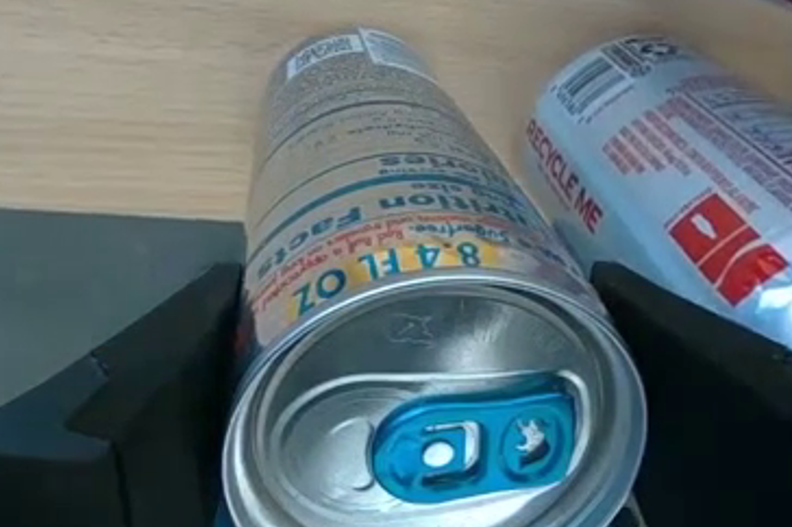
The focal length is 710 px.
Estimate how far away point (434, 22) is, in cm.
20.4
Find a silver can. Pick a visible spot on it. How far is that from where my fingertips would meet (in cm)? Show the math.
Where the fingertips would meet: pixel (433, 308), depth ≈ 10.9 cm
Silver can: pixel (436, 438), depth ≈ 8.5 cm
Forward = object depth - fingertip depth = 8.5 - 10.9 = -2.4 cm
Right of the fingertips ≈ -0.2 cm
Down from the fingertips ≈ 1.1 cm
Straight-line distance = √(forward² + right² + down²) = √((-2.4)² + (-0.2)² + 1.1²) = 2.6 cm
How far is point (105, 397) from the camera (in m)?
0.067
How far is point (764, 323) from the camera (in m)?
0.118
